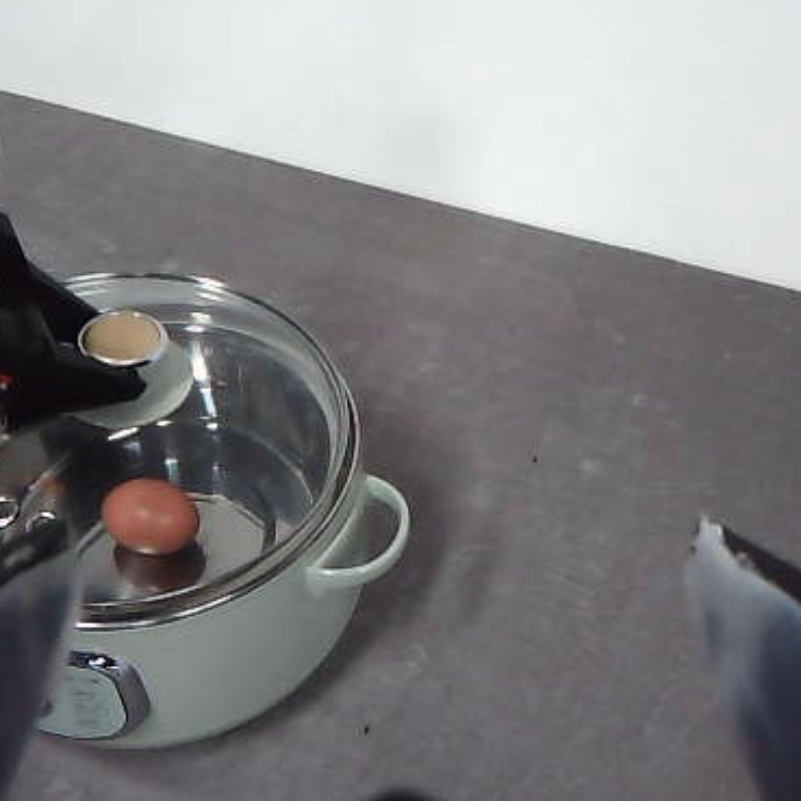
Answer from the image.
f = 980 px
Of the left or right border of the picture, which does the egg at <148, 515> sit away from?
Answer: right
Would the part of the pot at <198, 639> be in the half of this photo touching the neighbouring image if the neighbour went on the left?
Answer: yes
